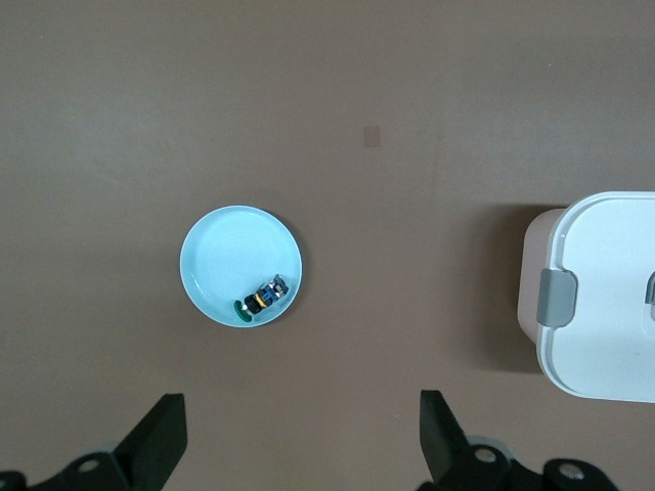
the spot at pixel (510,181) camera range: 57.1 cm.
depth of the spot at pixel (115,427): 66.0 cm.
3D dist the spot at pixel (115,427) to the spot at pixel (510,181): 74.3 cm.
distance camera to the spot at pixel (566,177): 56.6 cm.
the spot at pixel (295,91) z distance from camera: 57.1 cm.
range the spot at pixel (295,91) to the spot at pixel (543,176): 37.9 cm.
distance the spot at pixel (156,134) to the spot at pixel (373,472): 63.2 cm.
